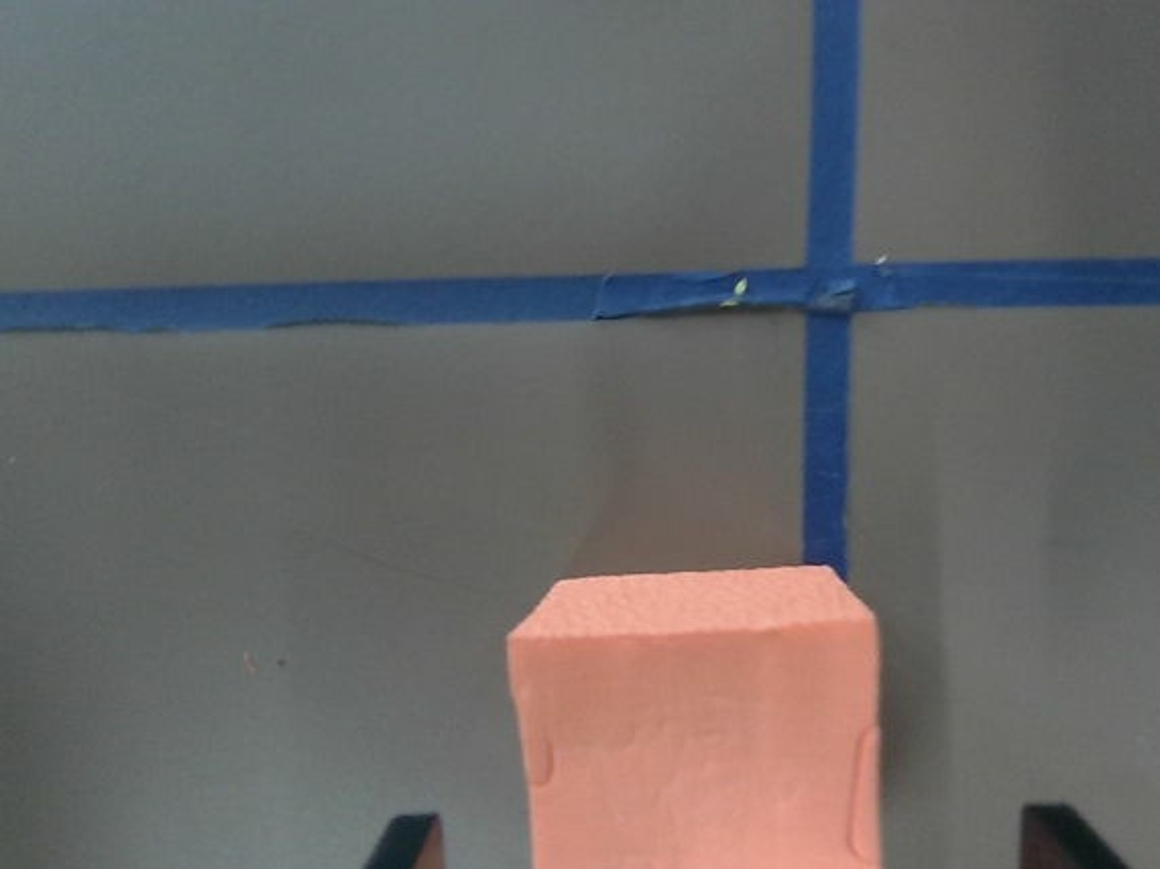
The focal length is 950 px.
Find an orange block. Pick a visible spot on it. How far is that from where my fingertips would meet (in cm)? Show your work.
Where the fingertips would meet: at (725, 831), depth ≈ 16.0 cm
Orange block: at (699, 707), depth ≈ 14.7 cm
Ahead = object depth - fingertip depth = 14.7 - 16.0 = -1.3 cm
Right of the fingertips ≈ -0.5 cm
Down from the fingertips ≈ -2.4 cm
Distance = √(ahead² + right² + down²) = √((-1.3)² + (-0.5)² + (-2.4)²) = 2.8 cm
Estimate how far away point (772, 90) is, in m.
0.198
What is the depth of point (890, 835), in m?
0.208
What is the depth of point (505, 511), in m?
0.207
